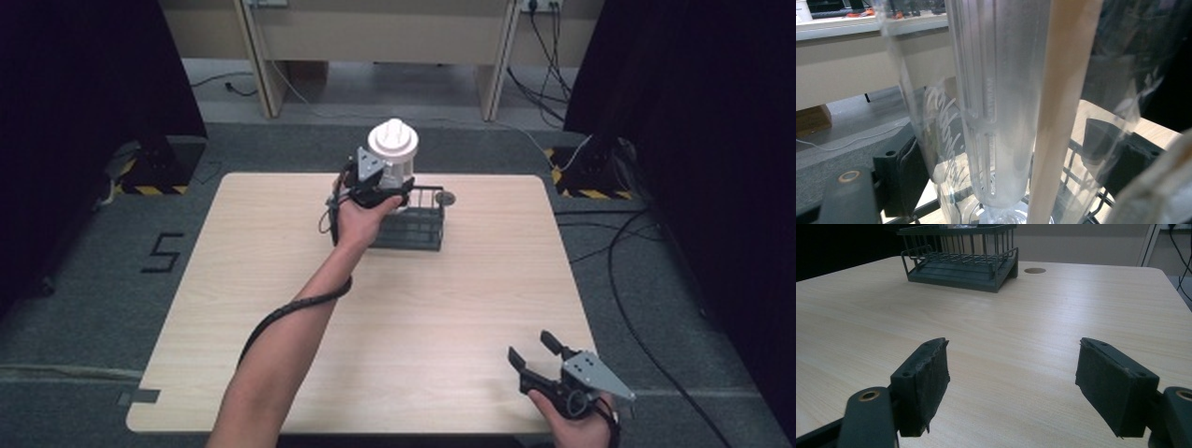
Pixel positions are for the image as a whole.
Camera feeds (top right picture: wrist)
1. Depth reading at the spot at pixel (875, 57)? Give it in centimeters.
128 centimeters.
2. Find the depth of the spot at pixel (845, 121). Give it in centimeters.
158 centimeters.
3. What's nearer the camera in this picture, the spot at pixel (811, 42) or the spot at pixel (857, 129)?
The spot at pixel (811, 42).
4. What distance is there between the spot at pixel (857, 190) and the spot at pixel (845, 121)? Give it in centimeters.
190 centimeters.
